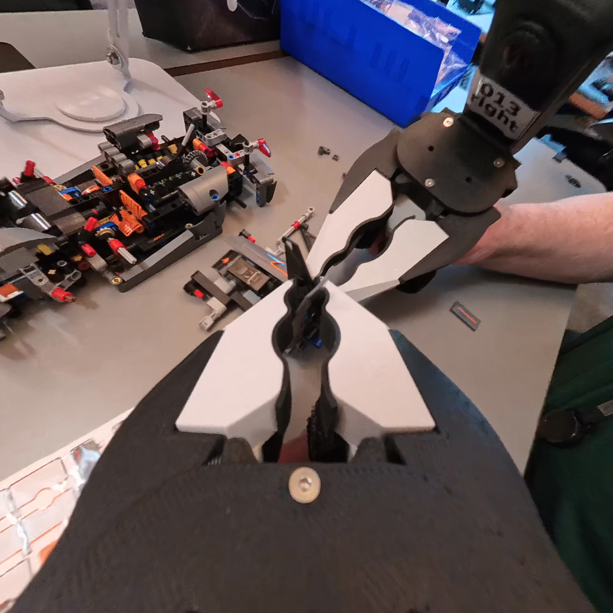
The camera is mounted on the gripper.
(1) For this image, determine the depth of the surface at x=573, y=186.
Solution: 48.1 centimetres
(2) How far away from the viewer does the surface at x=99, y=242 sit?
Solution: 19.3 centimetres
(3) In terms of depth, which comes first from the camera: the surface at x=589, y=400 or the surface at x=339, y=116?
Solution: the surface at x=589, y=400
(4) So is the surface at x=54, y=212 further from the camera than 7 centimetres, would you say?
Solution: yes
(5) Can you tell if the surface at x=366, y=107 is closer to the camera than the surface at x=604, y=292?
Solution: yes
